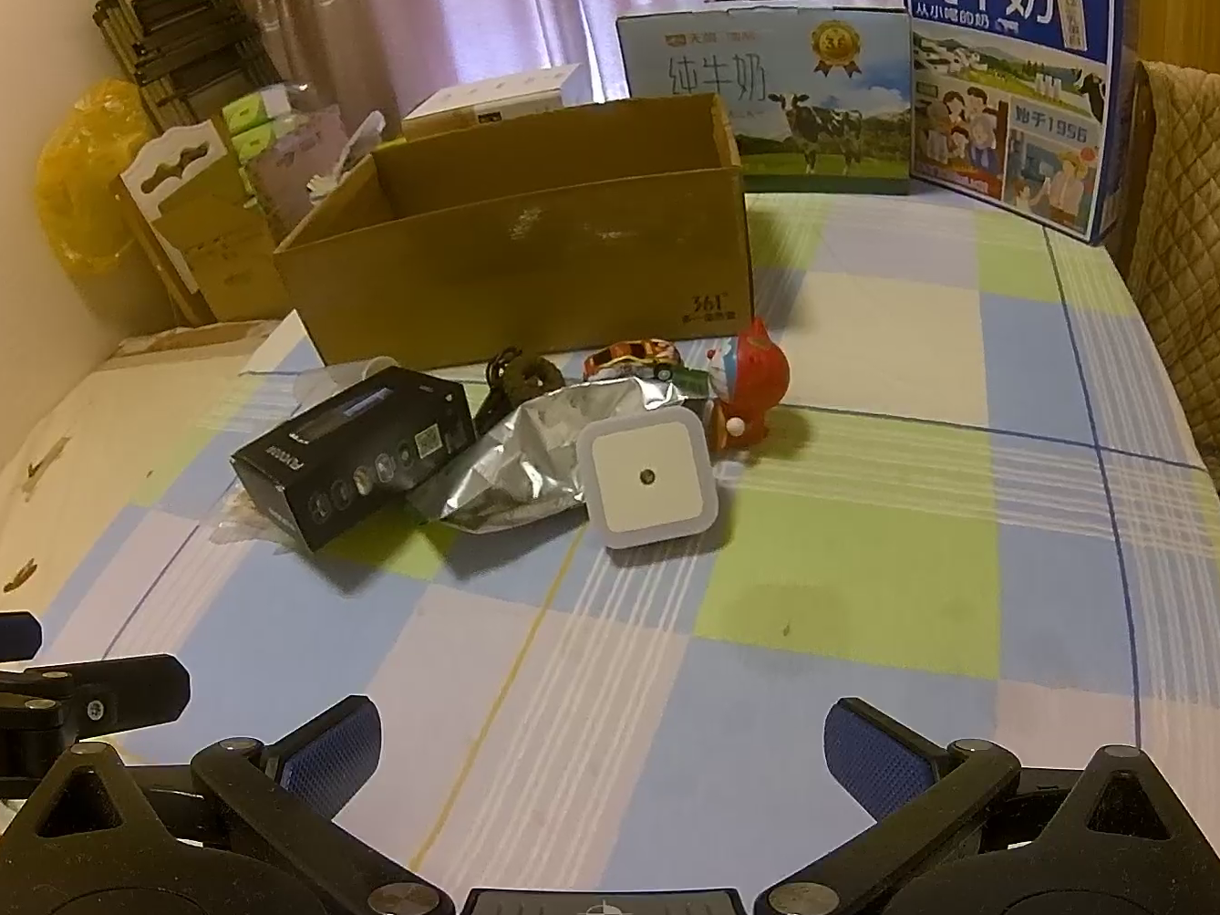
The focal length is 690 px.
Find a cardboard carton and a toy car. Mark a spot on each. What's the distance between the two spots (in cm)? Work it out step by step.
Cardboard carton: pixel (576, 227), depth ≈ 40.1 cm
Toy car: pixel (637, 355), depth ≈ 43.6 cm
Offset across the image ≈ 8.7 cm
Depth offset = 43.6 − 40.1 = 3.5 cm
Total distance = √(offset across the image² + depth offset²) = √(8.7² + 3.5²) = 9.4 cm
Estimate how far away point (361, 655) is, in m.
0.34
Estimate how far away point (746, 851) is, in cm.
24.4
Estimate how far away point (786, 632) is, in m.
0.30
